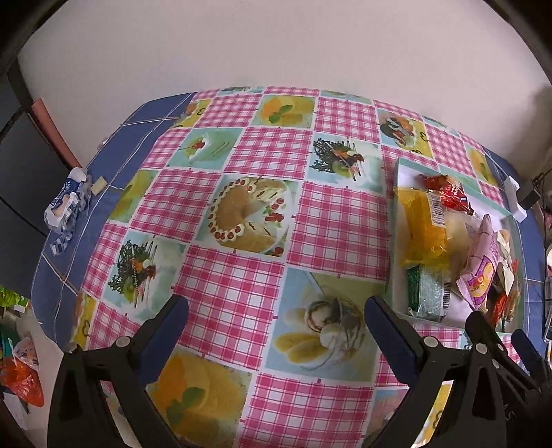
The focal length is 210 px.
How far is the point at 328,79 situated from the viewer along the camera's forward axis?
1.195 ft

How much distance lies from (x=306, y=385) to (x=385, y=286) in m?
0.14

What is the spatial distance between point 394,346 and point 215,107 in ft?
1.64

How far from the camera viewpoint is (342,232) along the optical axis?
9.58 inches

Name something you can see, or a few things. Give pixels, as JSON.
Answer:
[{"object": "crumpled blue-white wrapper", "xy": [67, 203]}, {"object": "box", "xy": [400, 172]}]

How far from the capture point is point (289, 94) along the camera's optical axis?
379mm

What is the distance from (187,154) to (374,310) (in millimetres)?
358

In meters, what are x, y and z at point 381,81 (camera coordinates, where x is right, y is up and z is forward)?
(0.229, 0.336, 0.324)

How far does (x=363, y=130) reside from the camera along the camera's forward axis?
32.6 centimetres

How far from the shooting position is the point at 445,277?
0.580ft

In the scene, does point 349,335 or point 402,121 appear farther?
point 402,121

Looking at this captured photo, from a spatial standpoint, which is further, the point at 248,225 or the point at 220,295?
the point at 248,225

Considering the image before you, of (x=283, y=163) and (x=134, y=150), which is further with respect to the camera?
(x=134, y=150)

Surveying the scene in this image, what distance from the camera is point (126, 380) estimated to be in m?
0.04

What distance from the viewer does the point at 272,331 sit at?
198 millimetres

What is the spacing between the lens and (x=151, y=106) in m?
0.47

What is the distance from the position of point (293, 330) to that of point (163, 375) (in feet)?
0.52

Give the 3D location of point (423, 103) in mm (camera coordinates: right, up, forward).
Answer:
(339, 306, 326)
